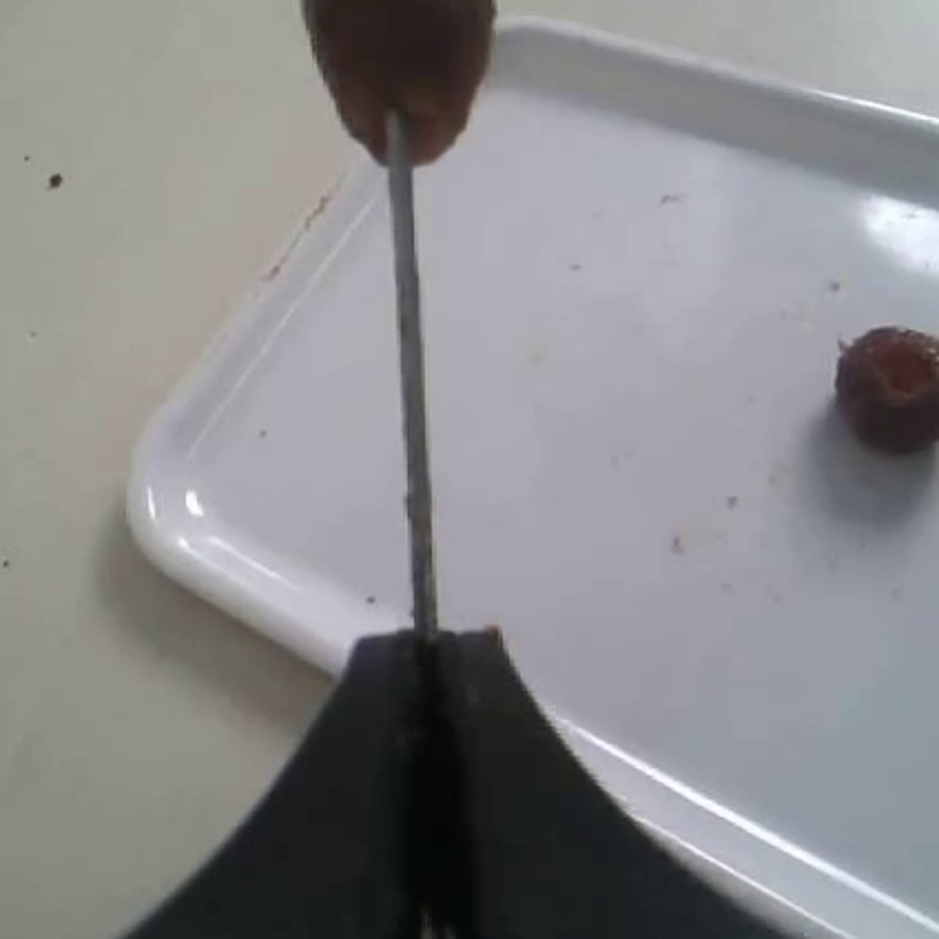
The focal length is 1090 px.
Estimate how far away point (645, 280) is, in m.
0.283
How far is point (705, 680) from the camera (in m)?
0.229
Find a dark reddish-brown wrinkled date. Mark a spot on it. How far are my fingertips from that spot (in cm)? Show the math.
Where the fingertips would meet: pixel (425, 713), depth: about 12.0 cm
Dark reddish-brown wrinkled date: pixel (904, 382), depth: about 23.1 cm
Forward = object depth - fingertip depth = 23.1 - 12.0 = 11.1 cm
Right of the fingertips: about 10.2 cm
Down from the fingertips: about -4.0 cm
Straight-line distance = sqrt(forward^2 + right^2 + down^2) = sqrt(11.1^2 + 10.2^2 + (-4.0)^2) = 15.6 cm
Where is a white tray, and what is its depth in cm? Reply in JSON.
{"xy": [836, 661], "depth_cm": 22.6}
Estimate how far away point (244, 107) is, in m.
0.347
